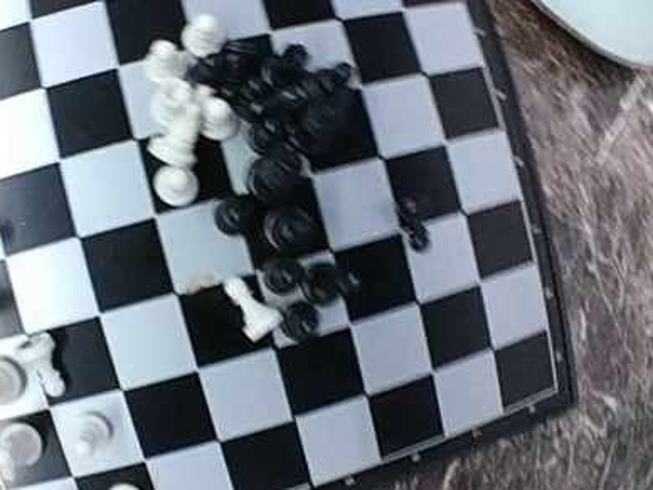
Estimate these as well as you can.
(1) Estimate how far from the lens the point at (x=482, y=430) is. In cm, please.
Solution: 25.4
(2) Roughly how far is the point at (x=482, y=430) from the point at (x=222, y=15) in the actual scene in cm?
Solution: 21.6
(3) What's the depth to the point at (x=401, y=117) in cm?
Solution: 24.3
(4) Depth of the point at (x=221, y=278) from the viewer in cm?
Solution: 22.3
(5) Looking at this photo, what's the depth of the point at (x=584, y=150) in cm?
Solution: 28.9
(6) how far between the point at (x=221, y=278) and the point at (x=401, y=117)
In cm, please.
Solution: 10.2
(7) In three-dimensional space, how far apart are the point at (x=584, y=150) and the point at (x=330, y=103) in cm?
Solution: 16.6
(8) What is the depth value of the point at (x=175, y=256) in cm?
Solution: 21.8
